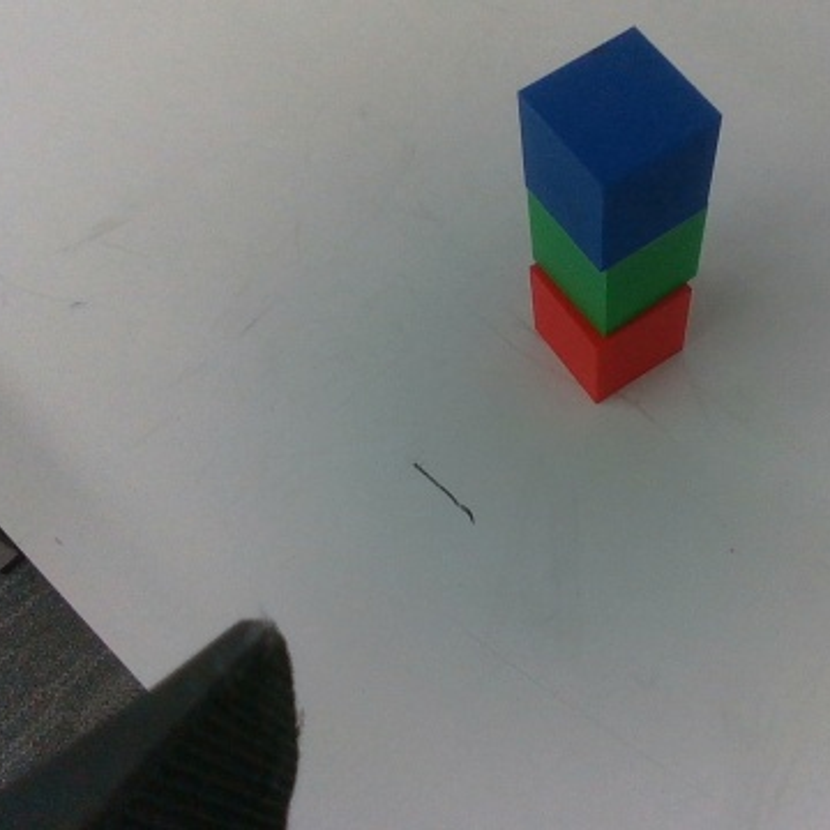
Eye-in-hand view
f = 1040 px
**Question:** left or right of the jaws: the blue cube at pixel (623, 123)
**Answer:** right

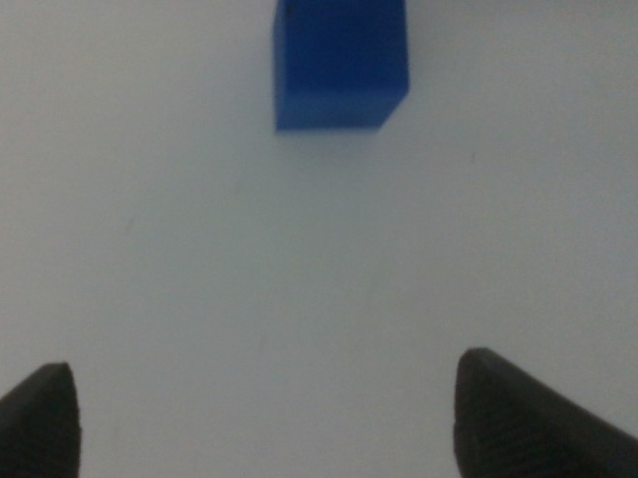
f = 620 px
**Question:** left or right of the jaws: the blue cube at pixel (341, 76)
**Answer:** right

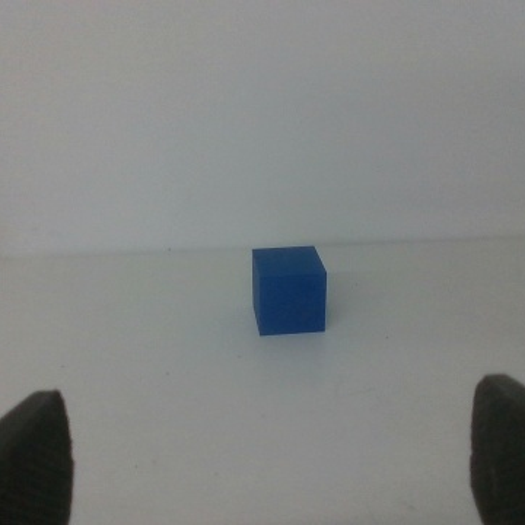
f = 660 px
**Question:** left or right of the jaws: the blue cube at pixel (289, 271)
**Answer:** right

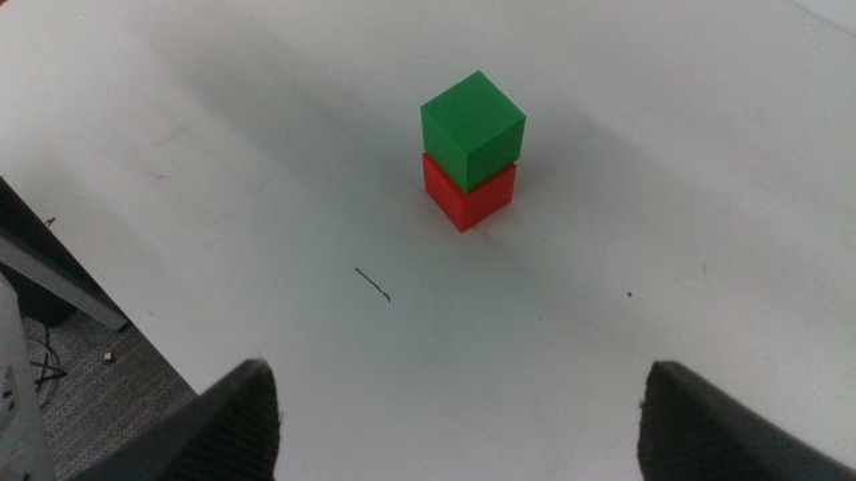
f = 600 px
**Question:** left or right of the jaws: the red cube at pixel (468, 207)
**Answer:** right

